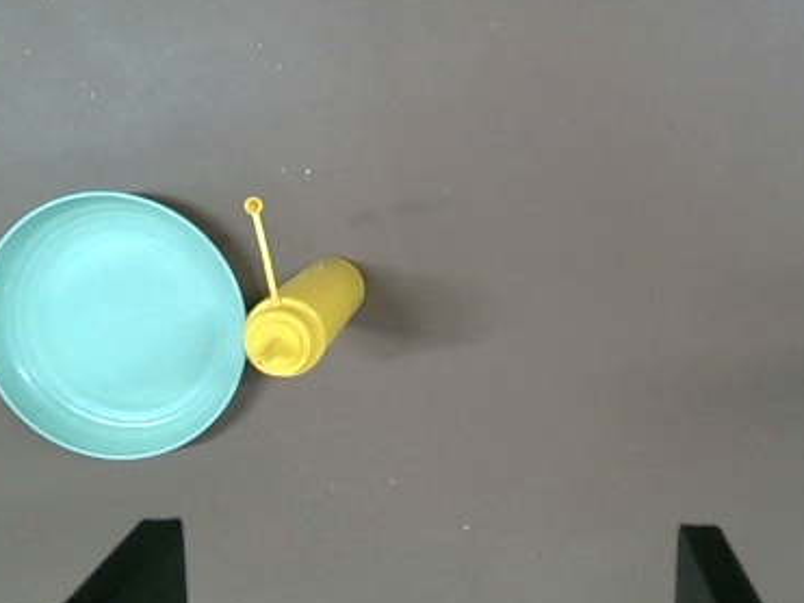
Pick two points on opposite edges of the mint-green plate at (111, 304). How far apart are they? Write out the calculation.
Physical size ≈ 19.9 cm
Opposite edges: (110, 191), (110, 458)
Apparent size = 458 - 191 = 267 px
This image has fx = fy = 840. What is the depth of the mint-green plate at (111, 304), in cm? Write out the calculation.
Depth = focal length × physical size / apparent size = 840 × 19.9 / 267 = 62.6 cm
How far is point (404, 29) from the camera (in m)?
0.59
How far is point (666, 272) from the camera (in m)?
0.61
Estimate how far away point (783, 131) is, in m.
0.60
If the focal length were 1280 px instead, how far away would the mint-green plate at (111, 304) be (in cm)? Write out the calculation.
Depth = focal length × physical size / apparent size = 1280 × 19.9 / 267 = 95.4 cm
